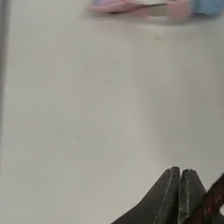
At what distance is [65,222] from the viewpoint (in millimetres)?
447

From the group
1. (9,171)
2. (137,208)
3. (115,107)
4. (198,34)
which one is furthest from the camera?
(198,34)

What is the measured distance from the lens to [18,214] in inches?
17.95

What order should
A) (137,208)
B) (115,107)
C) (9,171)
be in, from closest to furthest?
(137,208) < (9,171) < (115,107)

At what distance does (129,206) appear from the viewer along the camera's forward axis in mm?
452

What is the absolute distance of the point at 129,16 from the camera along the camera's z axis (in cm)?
62.5

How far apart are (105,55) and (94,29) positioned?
54 millimetres

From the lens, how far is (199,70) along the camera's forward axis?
56.1 centimetres

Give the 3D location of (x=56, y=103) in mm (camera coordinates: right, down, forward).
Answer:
(-65, -10, 539)

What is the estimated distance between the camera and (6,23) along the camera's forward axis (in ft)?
2.054

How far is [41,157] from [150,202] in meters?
0.397

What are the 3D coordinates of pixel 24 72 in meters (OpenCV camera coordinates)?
(-0.108, -0.050, 0.570)

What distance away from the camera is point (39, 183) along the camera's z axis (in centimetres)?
47.6

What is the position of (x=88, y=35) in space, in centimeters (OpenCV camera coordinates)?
(-3.0, -10.6, 60.6)

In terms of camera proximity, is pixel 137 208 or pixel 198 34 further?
pixel 198 34

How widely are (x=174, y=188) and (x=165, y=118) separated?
402mm

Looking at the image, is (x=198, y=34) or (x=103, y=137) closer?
(x=103, y=137)

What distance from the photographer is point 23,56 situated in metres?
0.586

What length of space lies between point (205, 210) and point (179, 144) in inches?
15.80

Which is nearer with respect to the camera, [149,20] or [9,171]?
[9,171]

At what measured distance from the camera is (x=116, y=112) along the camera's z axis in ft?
1.724

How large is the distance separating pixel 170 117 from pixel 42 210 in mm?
185

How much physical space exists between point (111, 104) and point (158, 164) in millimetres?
102
